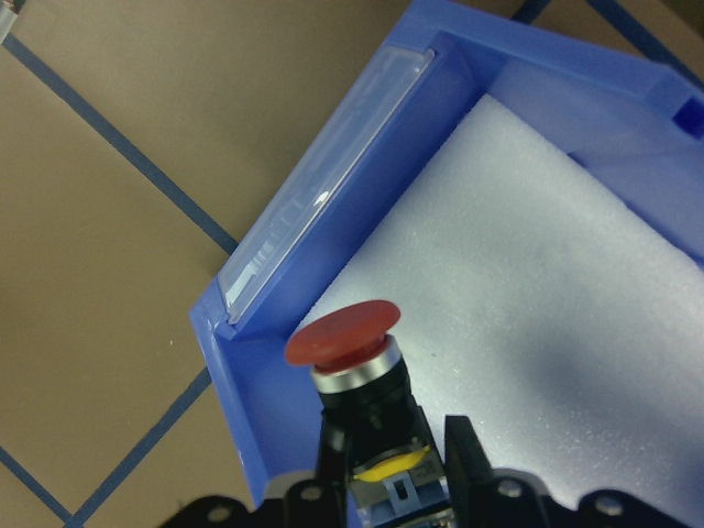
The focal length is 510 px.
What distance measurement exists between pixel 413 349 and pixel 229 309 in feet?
0.331

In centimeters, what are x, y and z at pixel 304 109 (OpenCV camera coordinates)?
(-3.0, -9.2, 30.0)

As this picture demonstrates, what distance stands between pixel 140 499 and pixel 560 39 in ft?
1.224

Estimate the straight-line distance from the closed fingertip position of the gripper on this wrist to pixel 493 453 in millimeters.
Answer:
143

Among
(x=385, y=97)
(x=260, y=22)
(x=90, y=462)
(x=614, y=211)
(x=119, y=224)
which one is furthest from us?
(x=90, y=462)

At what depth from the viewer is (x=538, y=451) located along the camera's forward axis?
0.275 m

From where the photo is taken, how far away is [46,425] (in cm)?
35.8

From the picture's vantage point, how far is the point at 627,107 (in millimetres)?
159

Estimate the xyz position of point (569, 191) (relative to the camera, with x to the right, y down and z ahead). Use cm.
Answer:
(10.8, -3.7, 25.8)

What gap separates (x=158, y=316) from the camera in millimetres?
333

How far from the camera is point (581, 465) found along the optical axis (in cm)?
27.2

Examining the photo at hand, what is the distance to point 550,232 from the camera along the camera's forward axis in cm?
26.1

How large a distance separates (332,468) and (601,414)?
0.648 ft

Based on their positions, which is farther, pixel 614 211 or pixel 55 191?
pixel 55 191

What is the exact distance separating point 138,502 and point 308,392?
182 mm

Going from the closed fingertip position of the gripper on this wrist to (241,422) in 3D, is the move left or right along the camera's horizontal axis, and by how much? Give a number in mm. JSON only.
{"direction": "left", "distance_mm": 62}

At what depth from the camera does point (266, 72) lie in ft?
0.983

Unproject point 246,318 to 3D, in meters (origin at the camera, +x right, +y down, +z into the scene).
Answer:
(-0.055, 0.027, 0.258)

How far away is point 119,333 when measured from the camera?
0.339 metres

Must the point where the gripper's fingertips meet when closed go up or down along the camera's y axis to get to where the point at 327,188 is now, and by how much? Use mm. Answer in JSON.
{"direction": "up", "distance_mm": 94}

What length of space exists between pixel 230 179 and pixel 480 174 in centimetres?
14.9

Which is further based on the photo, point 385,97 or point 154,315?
point 154,315

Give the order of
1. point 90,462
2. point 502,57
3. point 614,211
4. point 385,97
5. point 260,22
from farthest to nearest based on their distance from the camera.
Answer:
point 90,462 → point 260,22 → point 614,211 → point 385,97 → point 502,57

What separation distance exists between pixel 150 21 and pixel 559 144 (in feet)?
0.808

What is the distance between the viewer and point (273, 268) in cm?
25.1

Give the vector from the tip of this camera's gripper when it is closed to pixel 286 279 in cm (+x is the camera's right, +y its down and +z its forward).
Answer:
(-4.7, -5.0, 9.6)

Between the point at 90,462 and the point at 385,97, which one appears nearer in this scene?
the point at 385,97
